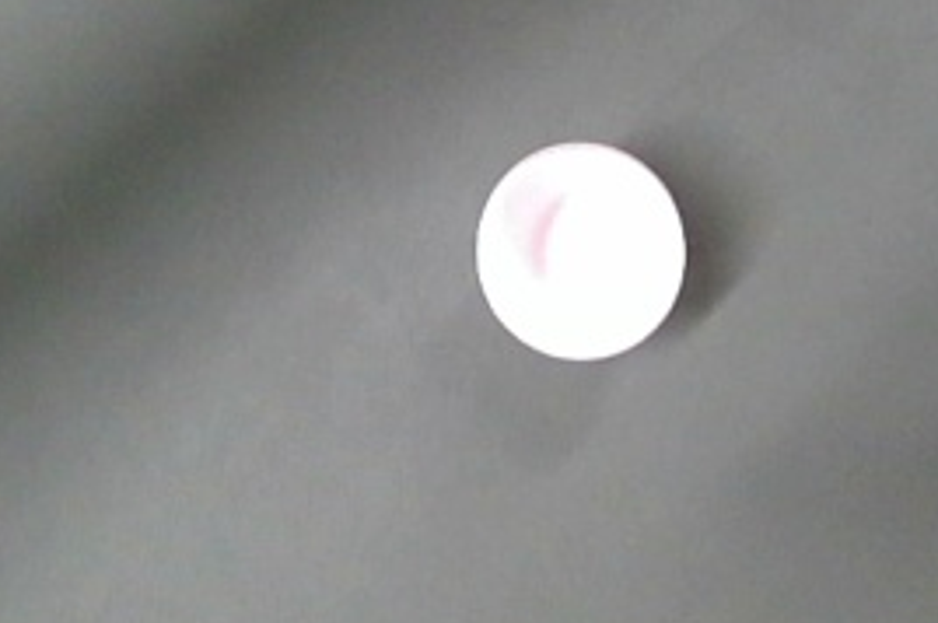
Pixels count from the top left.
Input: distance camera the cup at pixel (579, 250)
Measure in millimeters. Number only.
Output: 535
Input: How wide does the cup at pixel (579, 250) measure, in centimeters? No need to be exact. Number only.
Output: 8
